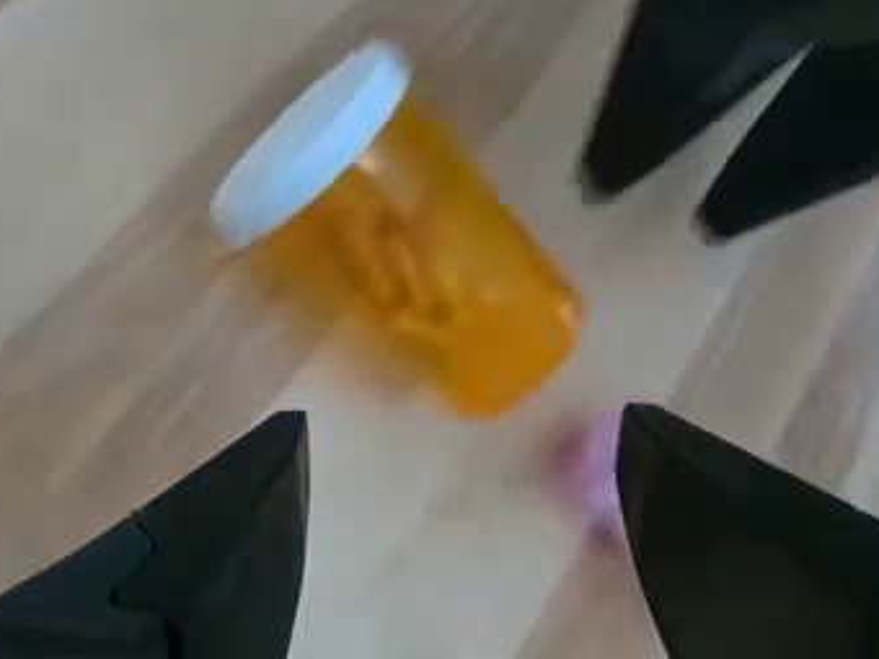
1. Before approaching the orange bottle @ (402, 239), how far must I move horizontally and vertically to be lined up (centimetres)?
0.9 centimetres to the left / 0.9 centimetres up
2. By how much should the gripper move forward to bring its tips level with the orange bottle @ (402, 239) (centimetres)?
about 6.0 centimetres
